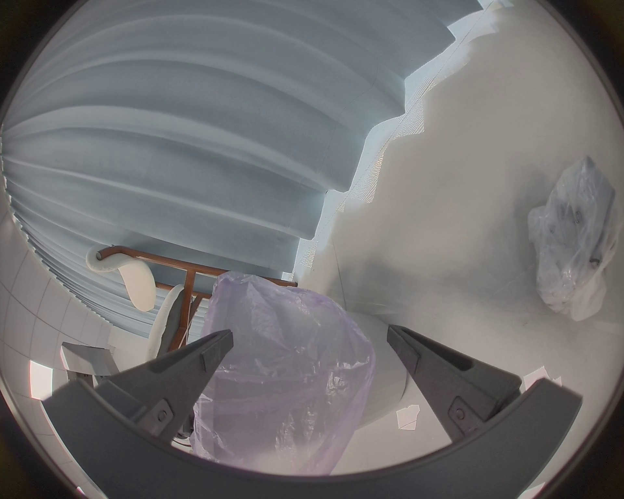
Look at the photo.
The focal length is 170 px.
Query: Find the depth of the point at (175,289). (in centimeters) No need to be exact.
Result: 46 centimeters.
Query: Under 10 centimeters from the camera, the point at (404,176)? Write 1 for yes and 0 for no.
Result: 0
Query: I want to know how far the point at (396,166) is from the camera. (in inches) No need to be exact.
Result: 12 inches.
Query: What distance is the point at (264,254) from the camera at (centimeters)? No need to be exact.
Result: 60 centimeters.
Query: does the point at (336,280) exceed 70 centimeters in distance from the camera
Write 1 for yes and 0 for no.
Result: 0
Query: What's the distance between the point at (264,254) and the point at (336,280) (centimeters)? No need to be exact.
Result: 31 centimeters.
